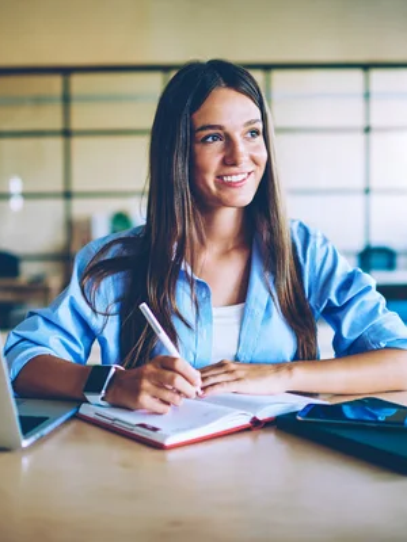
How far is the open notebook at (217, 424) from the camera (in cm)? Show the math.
Edges: (80, 418), (326, 402)
Actual size ≈ 39.2 cm
Apparent size = √((326 − 80)² + (418 − 402)²) = 247 px
Focal length ≈ 630 px
Depth = focal length × actual size / apparent size = 630 × 39.2 / 247 = 100.0 cm
